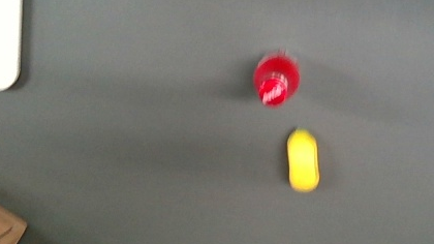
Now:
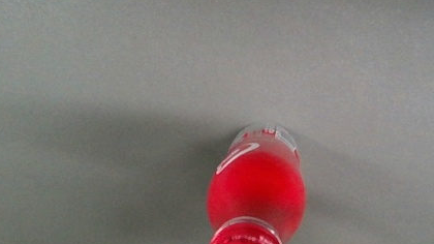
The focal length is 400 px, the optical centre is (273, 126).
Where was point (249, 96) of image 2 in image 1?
[271, 34]
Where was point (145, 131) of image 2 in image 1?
[213, 54]
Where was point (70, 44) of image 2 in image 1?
[171, 5]
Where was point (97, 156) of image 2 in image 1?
[187, 69]
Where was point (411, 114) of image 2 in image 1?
[363, 43]
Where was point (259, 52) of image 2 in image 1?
[277, 8]
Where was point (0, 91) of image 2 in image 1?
[133, 32]
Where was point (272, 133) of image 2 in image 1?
[284, 53]
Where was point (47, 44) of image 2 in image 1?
[158, 6]
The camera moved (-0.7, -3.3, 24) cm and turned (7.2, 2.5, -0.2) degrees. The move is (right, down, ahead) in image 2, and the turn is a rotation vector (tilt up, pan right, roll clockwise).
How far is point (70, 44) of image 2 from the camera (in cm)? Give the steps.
Match in image 1: (171, 5)
Lens distortion: small
With the camera's turn undone = (171, 5) rotated by (-7.2, -2.5, 0.2) degrees = (156, 57)
Shift in x = 156 - 70 = 86 px
Pixels from centre = 156 - 273 = -117 px
Depth = (focal length * move right - pixels from centre * move ahead) / shift = (400 * (-0.7) - (-117) * 24) / 86 = (-280 - (-2808)) / 86 = 2528 / 86 = 29.4 cm
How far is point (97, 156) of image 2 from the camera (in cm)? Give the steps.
Match in image 1: (187, 69)
Lens distortion: small
With the camera's turn undone = (187, 69) rotated by (-7.2, -2.5, 0.2) degrees = (170, 119)
Shift in x = 170 - 97 = 73 px
Pixels from centre = 170 - 273 = -103 px
Depth = (focal length * move right - pixels from centre * move ahead) / shift = (400 * (-0.7) - (-103) * 24) / 73 = (-280 - (-2472)) / 73 = 2192 / 73 = 30.0 cm
